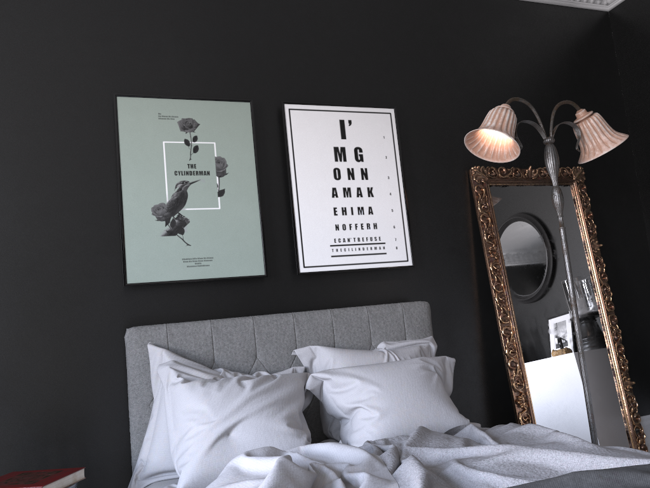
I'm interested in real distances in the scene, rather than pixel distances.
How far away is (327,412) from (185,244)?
1.21 metres

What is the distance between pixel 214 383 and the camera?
2.58 metres

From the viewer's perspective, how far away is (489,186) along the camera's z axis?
3.92m

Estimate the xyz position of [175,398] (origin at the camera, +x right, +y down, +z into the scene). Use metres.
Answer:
(-0.68, 0.65, 2.57)

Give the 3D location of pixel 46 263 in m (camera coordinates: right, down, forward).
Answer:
(-1.46, 0.04, 2.94)

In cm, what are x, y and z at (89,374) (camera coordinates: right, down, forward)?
(-122, 62, 293)

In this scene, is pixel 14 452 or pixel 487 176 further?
pixel 487 176

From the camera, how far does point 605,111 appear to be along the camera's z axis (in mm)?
4445

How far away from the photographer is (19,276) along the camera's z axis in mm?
2887

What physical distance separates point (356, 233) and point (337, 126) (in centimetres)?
69

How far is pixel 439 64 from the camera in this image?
3974 mm

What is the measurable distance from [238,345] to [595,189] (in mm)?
2993

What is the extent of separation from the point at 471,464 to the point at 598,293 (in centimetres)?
263

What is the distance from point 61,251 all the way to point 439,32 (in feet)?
9.52

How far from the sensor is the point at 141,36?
3288mm

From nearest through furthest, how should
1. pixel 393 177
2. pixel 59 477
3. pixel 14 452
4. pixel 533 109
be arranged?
pixel 59 477, pixel 14 452, pixel 533 109, pixel 393 177

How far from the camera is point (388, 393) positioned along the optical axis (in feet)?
8.76

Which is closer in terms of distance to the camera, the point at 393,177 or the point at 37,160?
the point at 37,160

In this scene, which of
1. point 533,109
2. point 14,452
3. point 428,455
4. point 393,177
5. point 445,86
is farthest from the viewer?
point 445,86

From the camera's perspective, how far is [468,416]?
143 inches

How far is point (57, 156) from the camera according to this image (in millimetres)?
3033

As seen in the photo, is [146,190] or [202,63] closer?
[146,190]

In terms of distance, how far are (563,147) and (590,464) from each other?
3059 mm
